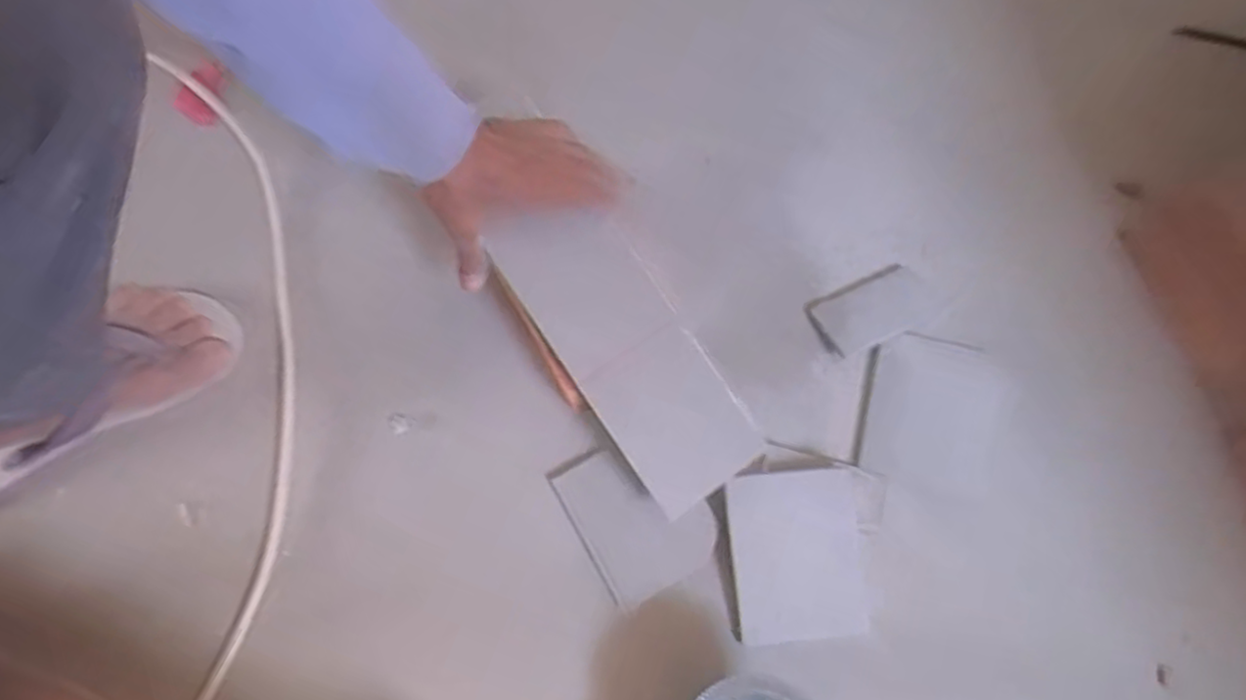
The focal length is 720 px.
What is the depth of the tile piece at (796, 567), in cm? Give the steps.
Edge pixels: (789, 470), (807, 640)
Real span ≈ 13.0 cm
Span in the image = √((807 - 789)² + (640 - 470)²) = 171 px
Depth = focal length × real span / span in the image = 720 × 13.0 / 171 = 54.7 cm
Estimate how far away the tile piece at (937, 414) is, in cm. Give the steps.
Edge pixels: (958, 344), (921, 489)
Real span ≈ 12.3 cm
Span in the image = √((958 - 921)² + (489 - 344)²) = 150 px
Depth = focal length × real span / span in the image = 720 × 12.3 / 150 = 59.0 cm
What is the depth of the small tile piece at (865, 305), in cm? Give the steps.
Edge pixels: (816, 334), (925, 285)
Real span ≈ 10.2 cm
Span in the image = √((925 - 816)² + (334 - 285)²) = 120 px
Depth = focal length × real span / span in the image = 720 × 10.2 / 120 = 61.2 cm
